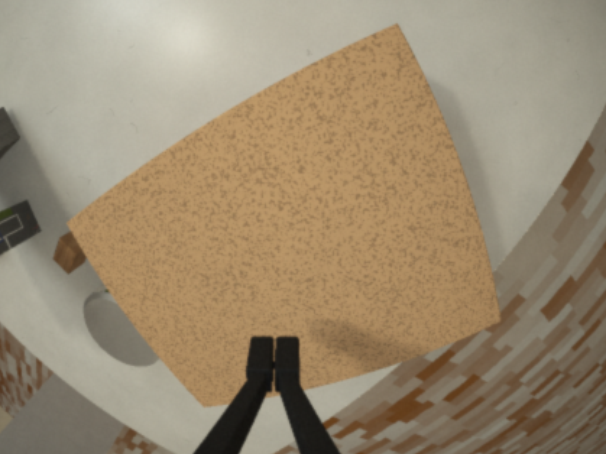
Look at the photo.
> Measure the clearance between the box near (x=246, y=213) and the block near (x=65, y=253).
Approximately 7.6 cm
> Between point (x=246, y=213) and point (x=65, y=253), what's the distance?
Approximately 20.2 cm
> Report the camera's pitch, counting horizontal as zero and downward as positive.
Approximately 67 degrees
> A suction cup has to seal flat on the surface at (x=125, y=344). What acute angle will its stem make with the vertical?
Approximately 0 degrees
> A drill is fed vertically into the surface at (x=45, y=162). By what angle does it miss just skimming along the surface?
Approximately 90 degrees
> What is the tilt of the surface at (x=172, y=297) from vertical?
Approximately 90 degrees
